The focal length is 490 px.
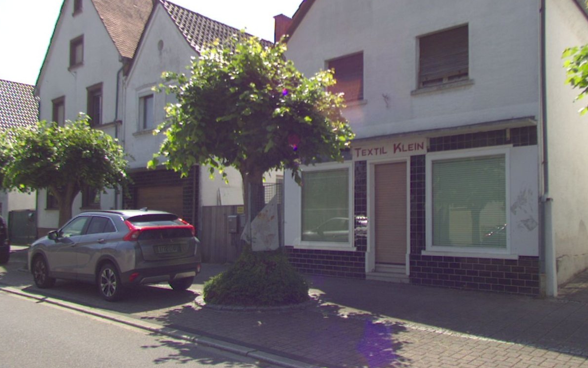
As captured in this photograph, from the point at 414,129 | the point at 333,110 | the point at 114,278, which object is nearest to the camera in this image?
the point at 333,110

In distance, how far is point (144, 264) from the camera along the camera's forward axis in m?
8.71

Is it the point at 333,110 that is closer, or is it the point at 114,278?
the point at 333,110

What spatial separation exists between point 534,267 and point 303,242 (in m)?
5.45

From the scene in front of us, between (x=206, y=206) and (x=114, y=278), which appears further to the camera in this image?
(x=206, y=206)

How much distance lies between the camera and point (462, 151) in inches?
390

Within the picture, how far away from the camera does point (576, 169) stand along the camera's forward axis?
35.2 feet

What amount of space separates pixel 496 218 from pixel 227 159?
5480 mm

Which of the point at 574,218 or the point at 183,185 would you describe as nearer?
the point at 574,218

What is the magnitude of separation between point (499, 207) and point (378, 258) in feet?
9.93

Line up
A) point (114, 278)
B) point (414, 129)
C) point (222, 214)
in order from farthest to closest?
point (222, 214) → point (414, 129) → point (114, 278)

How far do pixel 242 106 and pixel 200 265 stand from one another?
356 centimetres

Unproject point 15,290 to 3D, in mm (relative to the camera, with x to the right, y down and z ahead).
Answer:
(-5859, 2184, 10357)

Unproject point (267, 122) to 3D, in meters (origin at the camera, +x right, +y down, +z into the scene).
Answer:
(-0.40, -0.92, 7.57)

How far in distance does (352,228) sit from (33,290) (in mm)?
7097

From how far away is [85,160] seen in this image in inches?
536

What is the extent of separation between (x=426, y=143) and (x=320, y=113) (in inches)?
151

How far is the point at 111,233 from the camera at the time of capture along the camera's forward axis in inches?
359

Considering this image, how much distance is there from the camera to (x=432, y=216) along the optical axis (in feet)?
33.7

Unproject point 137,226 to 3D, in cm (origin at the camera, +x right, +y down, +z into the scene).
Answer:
(-282, 75, 887)

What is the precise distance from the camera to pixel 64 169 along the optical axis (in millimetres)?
13358

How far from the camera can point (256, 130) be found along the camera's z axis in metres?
7.58

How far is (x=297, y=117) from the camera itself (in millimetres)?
7466
